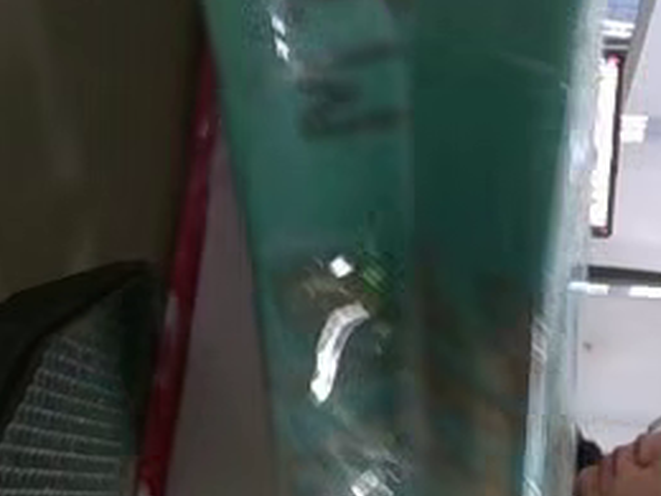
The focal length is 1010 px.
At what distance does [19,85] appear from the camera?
96 millimetres

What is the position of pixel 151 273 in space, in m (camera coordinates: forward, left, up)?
(0.093, 0.016, -0.002)

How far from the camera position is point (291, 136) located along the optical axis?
7.7 cm

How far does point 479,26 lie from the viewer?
71 millimetres

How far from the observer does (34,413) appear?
0.239 ft

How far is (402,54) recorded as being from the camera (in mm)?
72

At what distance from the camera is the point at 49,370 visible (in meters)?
0.075

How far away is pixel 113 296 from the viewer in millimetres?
86

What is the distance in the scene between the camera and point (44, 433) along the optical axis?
0.244ft

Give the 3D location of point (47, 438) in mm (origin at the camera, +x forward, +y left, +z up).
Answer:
(75, 20, -14)

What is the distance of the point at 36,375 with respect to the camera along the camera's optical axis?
0.241 ft
